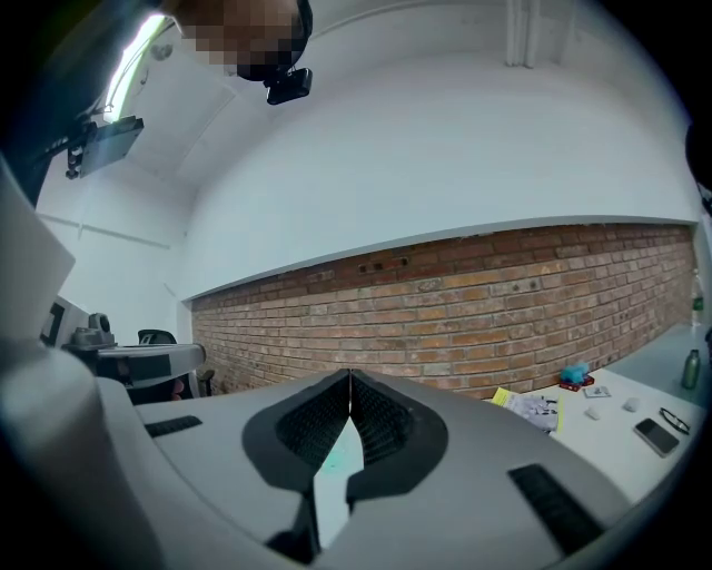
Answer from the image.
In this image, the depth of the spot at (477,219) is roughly 47.2 cm.
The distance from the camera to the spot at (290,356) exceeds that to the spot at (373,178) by 25.8 cm.
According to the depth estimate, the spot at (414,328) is 66.0 cm from the camera.
